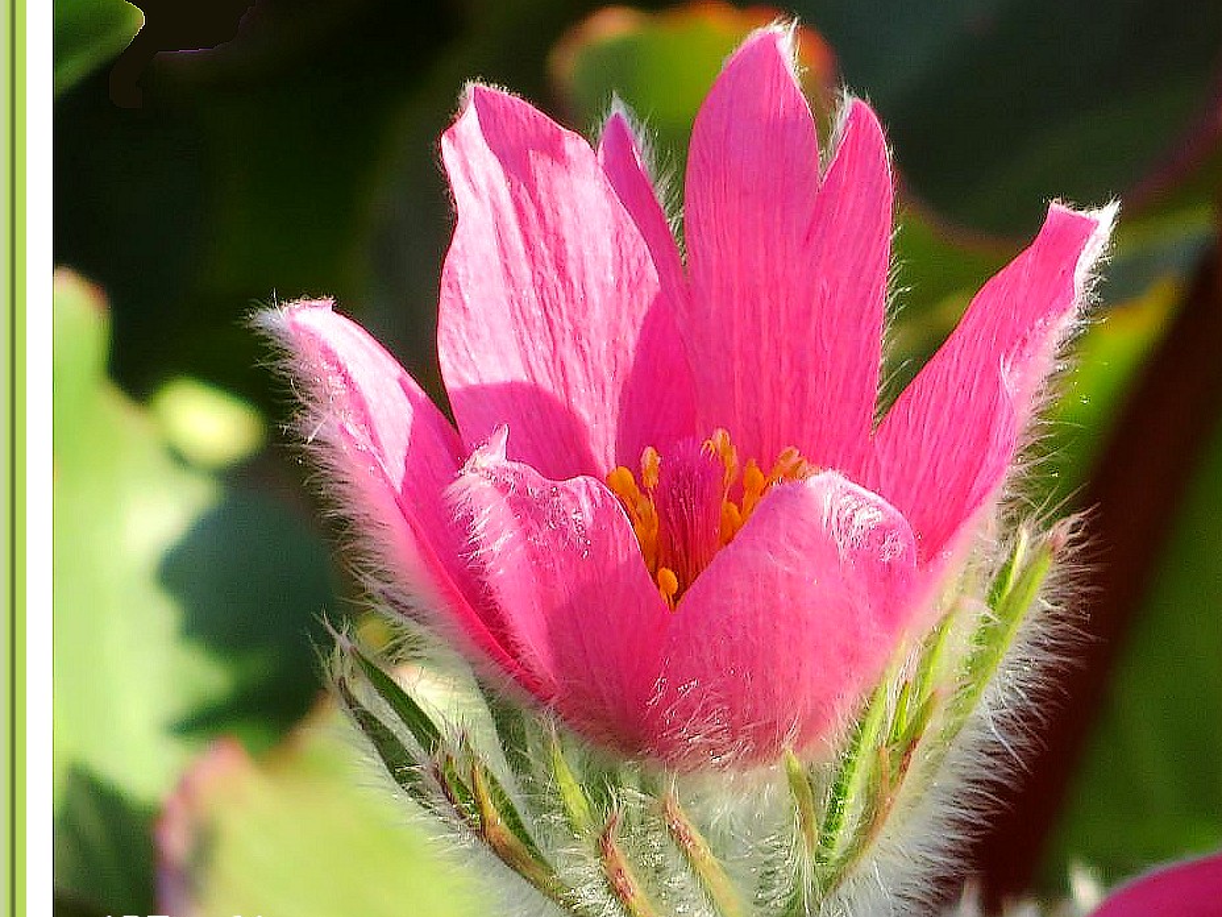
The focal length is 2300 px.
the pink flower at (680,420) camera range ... 17.7 cm.
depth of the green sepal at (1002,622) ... 16.4 cm.
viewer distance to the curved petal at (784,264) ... 17.2 cm.
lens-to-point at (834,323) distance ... 17.2 cm.
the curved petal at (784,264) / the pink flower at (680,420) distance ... 1.5 cm.
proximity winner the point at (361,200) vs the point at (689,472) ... The point at (689,472).
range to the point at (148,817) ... 21.7 cm.
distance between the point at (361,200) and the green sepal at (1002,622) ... 10.1 cm.
